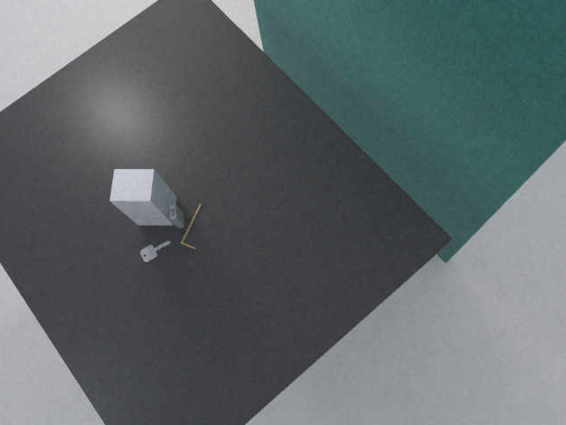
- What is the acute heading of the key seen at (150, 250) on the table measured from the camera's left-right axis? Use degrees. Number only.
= 29
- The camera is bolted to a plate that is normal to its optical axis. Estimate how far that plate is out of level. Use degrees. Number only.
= 19
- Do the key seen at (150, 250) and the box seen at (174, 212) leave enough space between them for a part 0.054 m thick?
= No.
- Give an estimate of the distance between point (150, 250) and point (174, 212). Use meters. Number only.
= 0.093
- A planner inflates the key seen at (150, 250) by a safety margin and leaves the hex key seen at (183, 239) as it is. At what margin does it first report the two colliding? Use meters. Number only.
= 0.019
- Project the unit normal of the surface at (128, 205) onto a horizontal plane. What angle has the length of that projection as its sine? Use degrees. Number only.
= 90
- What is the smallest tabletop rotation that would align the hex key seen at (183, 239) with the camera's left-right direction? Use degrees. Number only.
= 67
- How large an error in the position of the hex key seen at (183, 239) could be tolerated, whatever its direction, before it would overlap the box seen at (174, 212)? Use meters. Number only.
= 0.007
